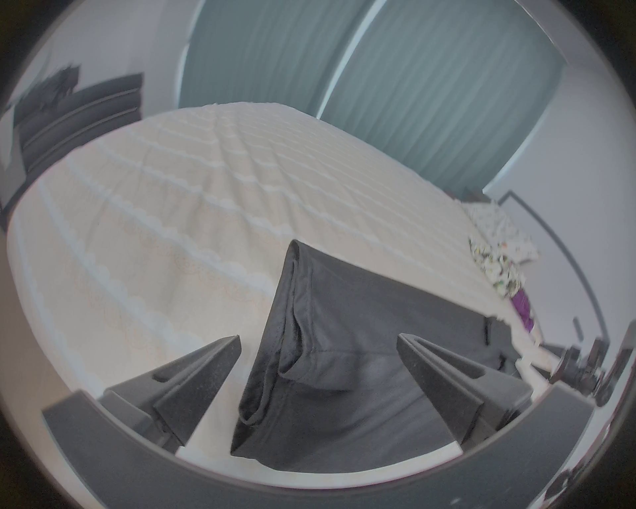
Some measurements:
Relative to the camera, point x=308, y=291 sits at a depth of 15.8 cm.
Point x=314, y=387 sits 11.1 cm from the camera.
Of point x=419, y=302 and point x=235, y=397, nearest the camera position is point x=235, y=397.
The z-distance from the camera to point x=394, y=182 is 60.9 cm.
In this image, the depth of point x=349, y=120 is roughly 121.5 cm.
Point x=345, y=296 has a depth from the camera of 17.2 cm.
